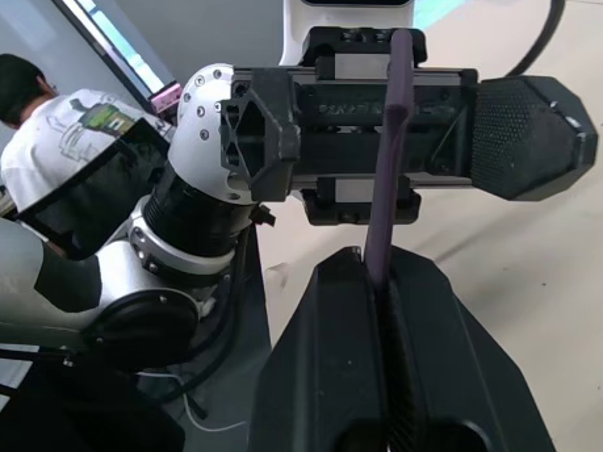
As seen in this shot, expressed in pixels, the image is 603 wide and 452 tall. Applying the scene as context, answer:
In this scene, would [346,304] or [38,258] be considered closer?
[346,304]

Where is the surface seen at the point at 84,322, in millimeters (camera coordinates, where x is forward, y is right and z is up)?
(298, -124, -55)

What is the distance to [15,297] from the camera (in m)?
0.27

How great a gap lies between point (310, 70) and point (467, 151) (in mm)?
53

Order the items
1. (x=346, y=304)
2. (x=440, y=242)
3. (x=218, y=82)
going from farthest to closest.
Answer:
(x=440, y=242) > (x=218, y=82) > (x=346, y=304)

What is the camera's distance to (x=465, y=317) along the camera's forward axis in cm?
7.2

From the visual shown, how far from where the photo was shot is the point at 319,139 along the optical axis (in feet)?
0.51

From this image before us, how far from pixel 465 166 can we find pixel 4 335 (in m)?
0.25

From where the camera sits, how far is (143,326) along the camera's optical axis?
0.31 m

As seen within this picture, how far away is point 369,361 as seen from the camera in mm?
64

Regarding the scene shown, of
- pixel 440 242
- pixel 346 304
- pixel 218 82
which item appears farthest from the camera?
pixel 440 242

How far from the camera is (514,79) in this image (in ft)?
0.43

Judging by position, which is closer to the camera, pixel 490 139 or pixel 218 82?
pixel 490 139

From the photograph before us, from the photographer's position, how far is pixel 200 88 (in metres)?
0.26

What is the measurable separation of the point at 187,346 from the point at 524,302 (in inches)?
8.00

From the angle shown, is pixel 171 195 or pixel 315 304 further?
pixel 171 195

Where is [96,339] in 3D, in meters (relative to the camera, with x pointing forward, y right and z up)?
(0.303, -0.119, -0.066)

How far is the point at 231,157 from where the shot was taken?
151mm

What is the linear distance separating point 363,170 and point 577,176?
2.46 inches

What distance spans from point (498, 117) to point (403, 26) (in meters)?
0.05

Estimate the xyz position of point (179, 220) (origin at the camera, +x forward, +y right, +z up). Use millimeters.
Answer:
(291, -69, 3)

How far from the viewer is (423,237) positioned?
357 mm

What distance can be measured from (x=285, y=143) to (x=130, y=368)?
0.26 meters
